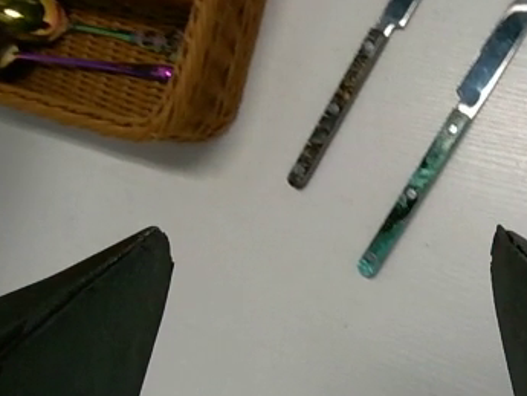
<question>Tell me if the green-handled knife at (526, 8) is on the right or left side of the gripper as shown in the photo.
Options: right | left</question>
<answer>right</answer>
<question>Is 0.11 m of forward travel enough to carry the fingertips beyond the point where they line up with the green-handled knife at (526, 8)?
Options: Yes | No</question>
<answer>No</answer>
